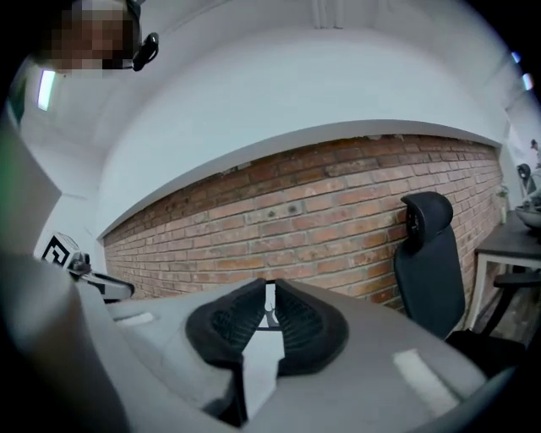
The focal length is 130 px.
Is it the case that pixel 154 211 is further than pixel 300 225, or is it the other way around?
pixel 154 211

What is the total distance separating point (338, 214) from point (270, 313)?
45.8cm

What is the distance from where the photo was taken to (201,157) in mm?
445

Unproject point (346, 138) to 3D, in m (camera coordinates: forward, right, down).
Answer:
(0.460, 0.326, -0.338)

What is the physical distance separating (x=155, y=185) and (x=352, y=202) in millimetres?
920

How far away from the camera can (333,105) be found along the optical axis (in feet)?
1.128

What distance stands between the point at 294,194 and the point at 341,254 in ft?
0.956

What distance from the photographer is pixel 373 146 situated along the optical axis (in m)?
0.429

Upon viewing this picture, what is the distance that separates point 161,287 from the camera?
62.8 cm

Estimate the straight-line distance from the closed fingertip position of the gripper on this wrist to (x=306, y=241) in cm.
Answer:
38.5

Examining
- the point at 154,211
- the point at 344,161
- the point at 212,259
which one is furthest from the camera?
the point at 154,211

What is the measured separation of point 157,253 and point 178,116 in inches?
34.49

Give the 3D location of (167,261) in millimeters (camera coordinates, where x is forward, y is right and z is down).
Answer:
(625, -631, 281)

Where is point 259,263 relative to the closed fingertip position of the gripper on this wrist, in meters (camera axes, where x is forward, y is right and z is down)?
(0.388, -0.039, 0.140)

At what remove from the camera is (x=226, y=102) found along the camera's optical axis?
0.458 meters

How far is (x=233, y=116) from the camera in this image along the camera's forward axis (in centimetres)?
43.3

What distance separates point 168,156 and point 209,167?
0.286 m

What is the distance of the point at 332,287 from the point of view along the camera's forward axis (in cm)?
41.8

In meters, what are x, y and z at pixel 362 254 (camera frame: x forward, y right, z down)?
(0.407, 0.339, 0.144)

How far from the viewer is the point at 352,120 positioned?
325 mm

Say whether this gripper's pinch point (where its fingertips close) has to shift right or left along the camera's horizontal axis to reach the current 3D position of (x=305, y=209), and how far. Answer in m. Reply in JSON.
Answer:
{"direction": "right", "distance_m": 0.137}

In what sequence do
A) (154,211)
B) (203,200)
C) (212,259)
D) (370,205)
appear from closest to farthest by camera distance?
(370,205) → (212,259) → (203,200) → (154,211)

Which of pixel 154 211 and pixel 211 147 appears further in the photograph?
pixel 154 211

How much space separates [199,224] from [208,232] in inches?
2.86

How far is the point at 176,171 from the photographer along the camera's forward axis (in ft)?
1.568

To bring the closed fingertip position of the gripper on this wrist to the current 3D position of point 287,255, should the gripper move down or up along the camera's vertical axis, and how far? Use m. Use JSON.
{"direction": "down", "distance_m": 0.101}

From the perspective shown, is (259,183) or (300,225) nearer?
(300,225)
